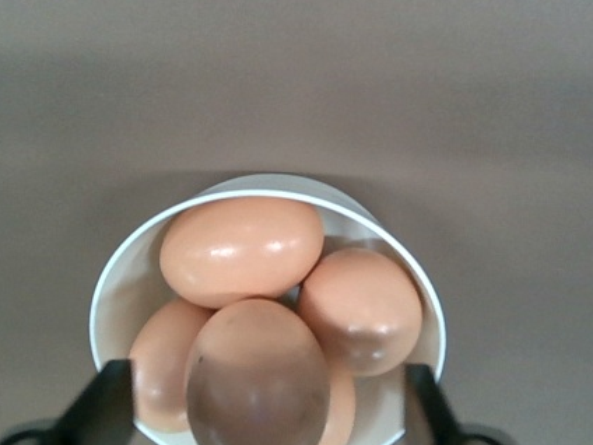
1. Starting from the middle of the photo, should the arm slide right or left to touch the bowl at (132, 290)?
left
2. Which side of the image centre has room free of the bowl at (132, 290), left or right?
right
